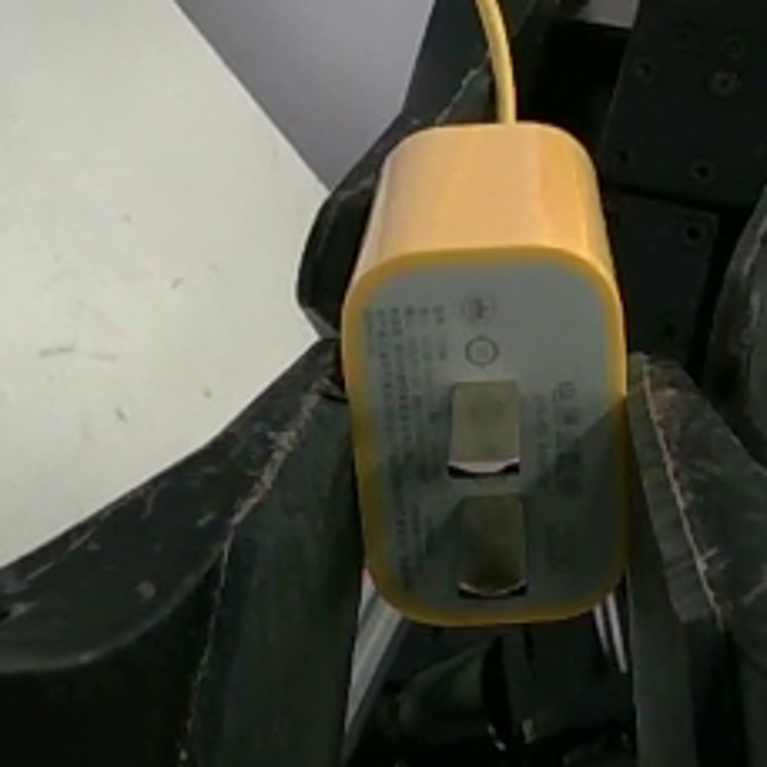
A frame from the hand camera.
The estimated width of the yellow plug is 3cm.
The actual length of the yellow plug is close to 6cm.
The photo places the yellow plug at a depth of 13cm.
